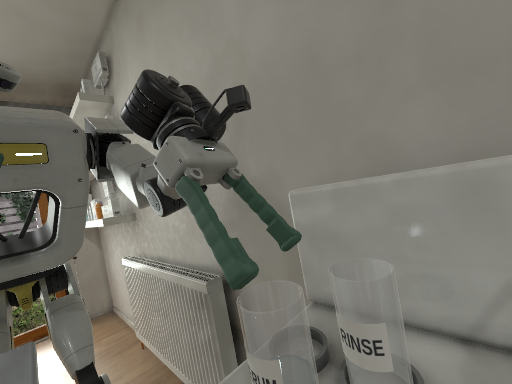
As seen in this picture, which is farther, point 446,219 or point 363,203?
point 363,203

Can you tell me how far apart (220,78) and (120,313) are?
2.510 m

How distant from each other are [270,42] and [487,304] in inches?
27.98

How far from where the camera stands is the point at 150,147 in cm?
131.3

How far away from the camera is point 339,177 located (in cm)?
56.5

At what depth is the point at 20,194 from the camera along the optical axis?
507.8 cm

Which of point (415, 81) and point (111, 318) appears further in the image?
point (111, 318)

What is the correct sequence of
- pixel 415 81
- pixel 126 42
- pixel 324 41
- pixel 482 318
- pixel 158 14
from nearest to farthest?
pixel 482 318
pixel 415 81
pixel 324 41
pixel 158 14
pixel 126 42

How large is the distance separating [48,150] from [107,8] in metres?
1.282

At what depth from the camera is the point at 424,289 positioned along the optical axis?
0.359 metres

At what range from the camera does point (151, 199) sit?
1.939ft

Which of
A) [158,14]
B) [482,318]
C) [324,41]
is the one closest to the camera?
[482,318]

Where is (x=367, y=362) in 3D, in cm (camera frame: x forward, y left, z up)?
(25.2, -12.0, -18.3)

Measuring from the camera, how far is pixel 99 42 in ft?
5.487

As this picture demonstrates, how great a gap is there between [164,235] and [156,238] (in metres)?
0.129

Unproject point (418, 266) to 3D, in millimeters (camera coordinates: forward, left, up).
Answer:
(360, -249, -114)

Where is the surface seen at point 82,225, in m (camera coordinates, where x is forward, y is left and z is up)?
(0.799, 0.591, -0.114)

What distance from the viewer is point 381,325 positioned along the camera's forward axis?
0.803 ft

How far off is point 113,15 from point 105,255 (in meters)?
2.187

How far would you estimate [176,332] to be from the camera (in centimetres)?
115.3

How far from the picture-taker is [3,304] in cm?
74.3

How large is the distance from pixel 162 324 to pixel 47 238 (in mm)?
786

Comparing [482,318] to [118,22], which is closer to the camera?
[482,318]
